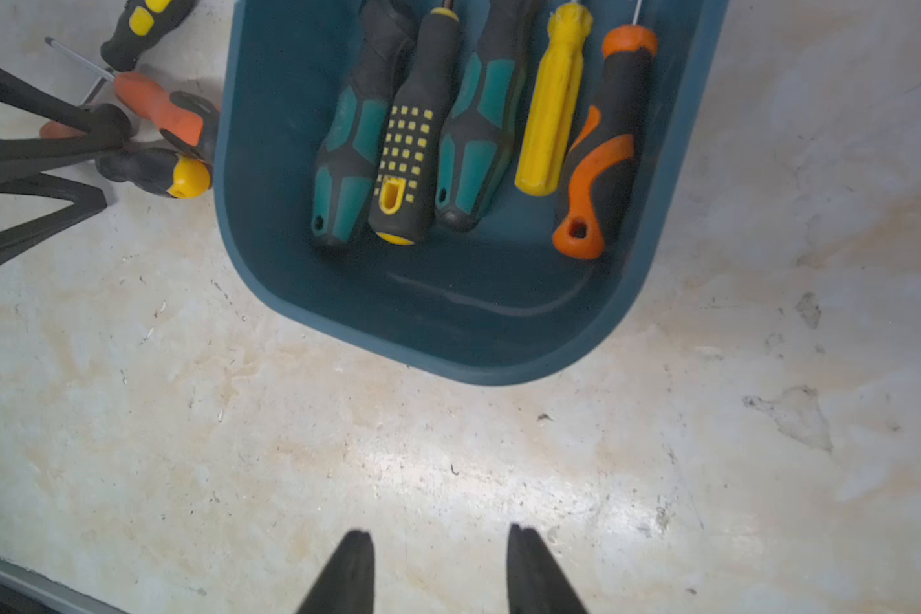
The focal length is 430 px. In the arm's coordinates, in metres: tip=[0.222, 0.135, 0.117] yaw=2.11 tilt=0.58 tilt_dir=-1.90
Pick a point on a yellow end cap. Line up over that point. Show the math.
Yellow end cap: at (191, 180)
Spot straight below the gripper: (538, 400)
Gap right in the picture ≈ -0.191 m
Gap up in the picture ≈ 0.101 m
Picture right, in the arm's axes = (cos(yaw), sin(yaw)) = (cos(2.11), sin(2.11)) = (-0.513, 0.858)
Picture up, in the arm's axes = (-sin(yaw), cos(yaw)) = (-0.858, -0.513)
Move = gap right × picture right + gap up × picture up = -0.191 × (-0.513, 0.858) + 0.101 × (-0.858, -0.513) = (0.011, -0.216) m
Target = tip + move = (0.222, 0.135) + (0.011, -0.216) = (0.233, -0.081) m
Length of the move = √(0.011² + (-0.216)²) = 0.216 m
Lined up already (within 0.02 m)? 0.216 ≥ 0.02, so no
